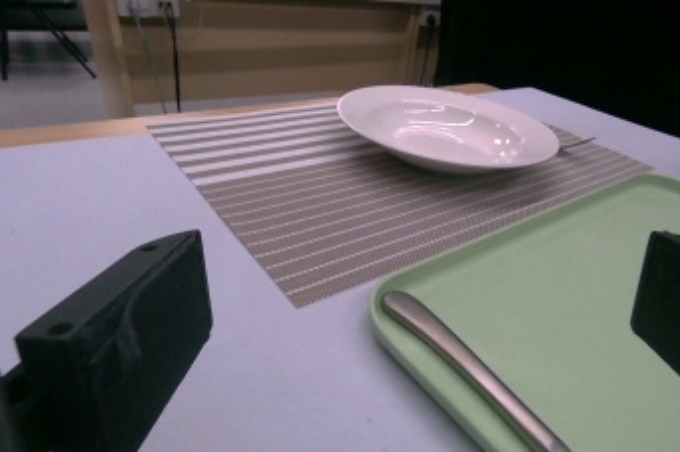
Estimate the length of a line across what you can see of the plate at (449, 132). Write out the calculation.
Actual size ≈ 19.8 cm
Edges: (338, 110), (553, 153)
Apparent size = √((553 − 338)² + (153 − 110)²) = 219 px
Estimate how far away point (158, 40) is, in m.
1.36
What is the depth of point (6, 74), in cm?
252.3
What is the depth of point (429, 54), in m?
2.08
